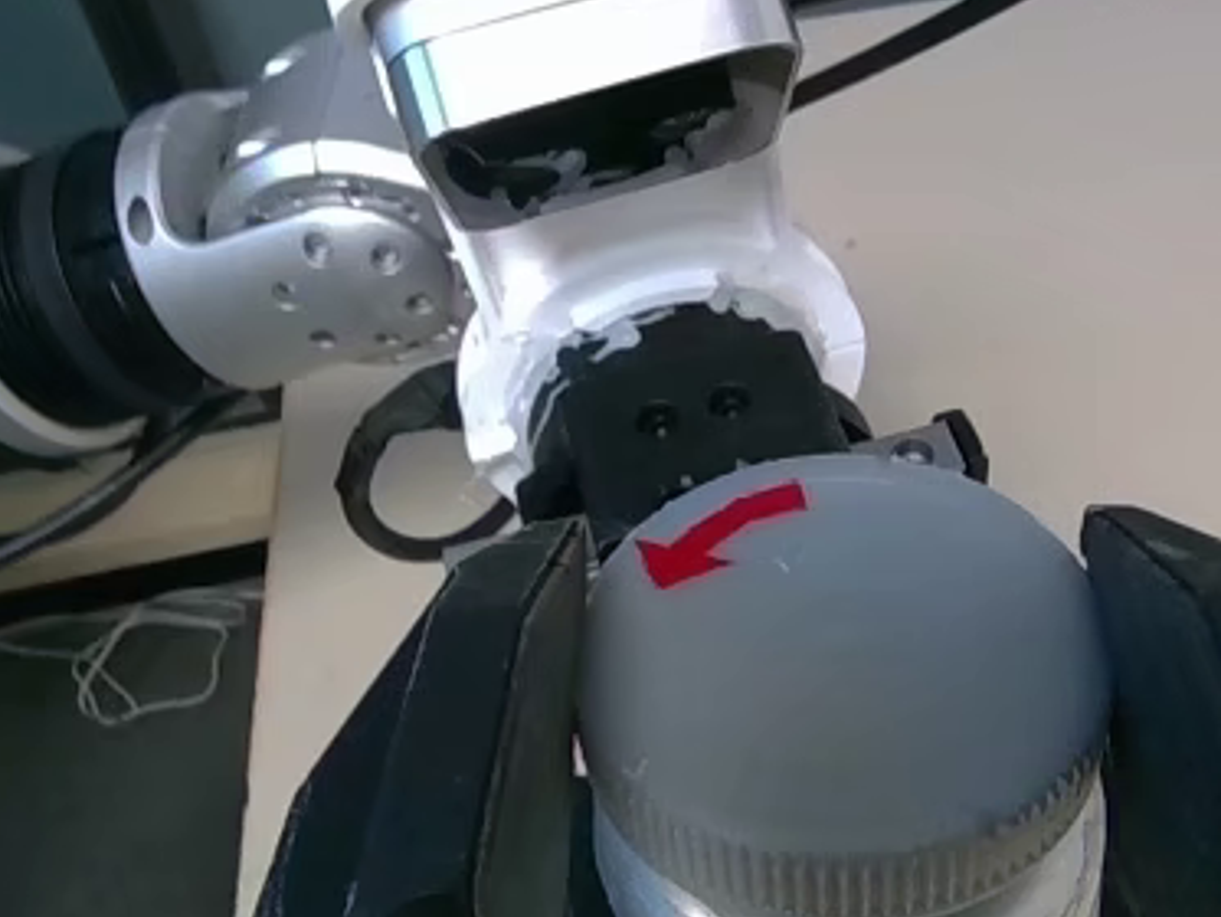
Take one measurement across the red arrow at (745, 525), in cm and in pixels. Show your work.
Physical span ≈ 1.7 cm
Edge pixels: (650, 568), (805, 499)
Span in pixels = sqrt((805 - 650)^2 + (568 - 499)^2) = 170 px
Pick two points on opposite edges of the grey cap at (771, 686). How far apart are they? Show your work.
Physical span ≈ 4.6 cm
Edge pixels: (584, 675), (1103, 706)
Span in pixels = sqrt((1103 - 584)^2 + (706 - 675)^2) = 520 px
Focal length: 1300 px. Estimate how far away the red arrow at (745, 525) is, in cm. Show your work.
Depth = focal length * physical span / span in pixels = 1300 * 1.7 / 170 = 13.0 cm
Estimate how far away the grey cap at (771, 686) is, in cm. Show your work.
Depth = focal length * physical span / span in pixels = 1300 * 4.6 / 520 = 11.5 cm
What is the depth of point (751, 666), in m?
0.113
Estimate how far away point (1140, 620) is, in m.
0.111
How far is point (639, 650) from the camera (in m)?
0.116
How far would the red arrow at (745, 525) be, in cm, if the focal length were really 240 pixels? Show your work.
Depth = focal length * physical span / span in pixels = 240 * 1.7 / 170 = 2.4 cm
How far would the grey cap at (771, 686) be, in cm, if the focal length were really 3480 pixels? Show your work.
Depth = focal length * physical span / span in pixels = 3480 * 4.6 / 520 = 30.8 cm
